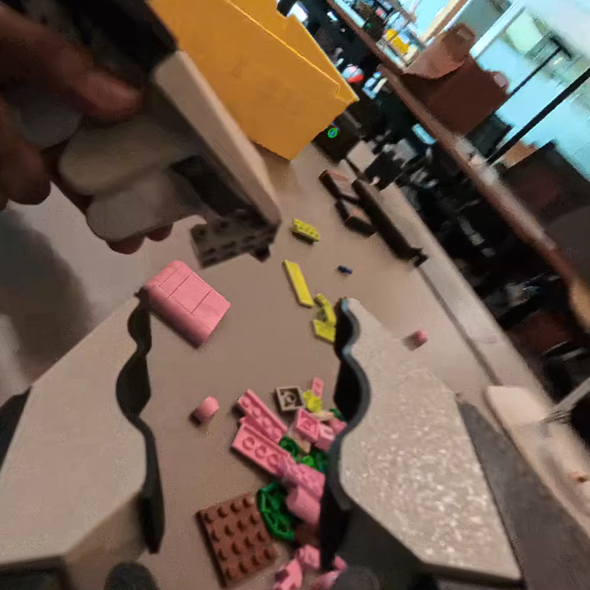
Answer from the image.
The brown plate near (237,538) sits 0.19 m from the camera.
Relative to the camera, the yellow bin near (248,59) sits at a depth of 0.45 m.
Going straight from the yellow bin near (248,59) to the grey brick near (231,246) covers 0.35 m.
